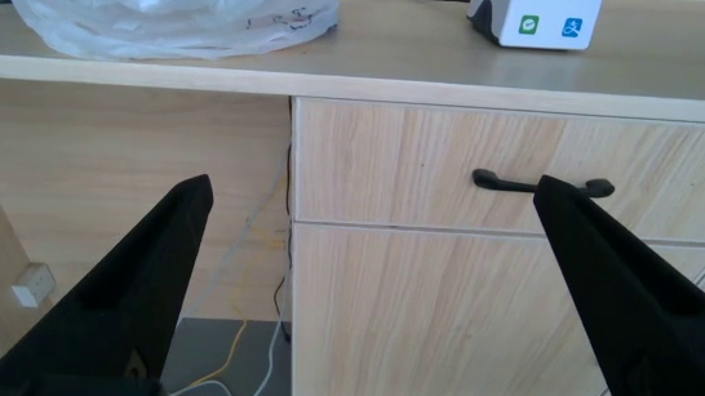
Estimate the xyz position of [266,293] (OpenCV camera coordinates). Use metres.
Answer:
(-0.218, 0.250, 1.083)

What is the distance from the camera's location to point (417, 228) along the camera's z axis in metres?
0.41

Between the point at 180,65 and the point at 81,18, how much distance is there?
2.57 inches

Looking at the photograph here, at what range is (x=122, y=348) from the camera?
0.07 m

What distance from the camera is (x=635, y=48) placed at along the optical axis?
17.58 inches

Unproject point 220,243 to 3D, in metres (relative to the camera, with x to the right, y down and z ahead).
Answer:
(-0.310, 0.109, 0.990)

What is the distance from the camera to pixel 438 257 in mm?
434

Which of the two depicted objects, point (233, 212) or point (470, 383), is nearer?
point (470, 383)

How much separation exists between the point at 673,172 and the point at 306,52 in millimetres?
345

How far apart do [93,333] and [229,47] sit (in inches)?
10.98

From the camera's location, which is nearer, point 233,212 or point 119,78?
point 119,78

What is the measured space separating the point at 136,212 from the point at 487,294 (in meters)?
0.81

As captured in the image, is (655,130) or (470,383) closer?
(655,130)

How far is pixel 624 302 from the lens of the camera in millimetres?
89

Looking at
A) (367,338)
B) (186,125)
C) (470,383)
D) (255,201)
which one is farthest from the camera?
(255,201)

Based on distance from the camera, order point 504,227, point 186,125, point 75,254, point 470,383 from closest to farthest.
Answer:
1. point 504,227
2. point 470,383
3. point 186,125
4. point 75,254

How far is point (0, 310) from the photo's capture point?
3.121 feet

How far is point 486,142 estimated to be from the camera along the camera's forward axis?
351 mm

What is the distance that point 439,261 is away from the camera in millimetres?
438

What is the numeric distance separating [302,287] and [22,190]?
0.83m

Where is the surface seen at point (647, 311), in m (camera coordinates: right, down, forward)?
(0.059, 0.023, 0.082)

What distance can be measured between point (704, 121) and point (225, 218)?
83.8 cm

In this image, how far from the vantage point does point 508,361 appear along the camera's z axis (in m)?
0.54
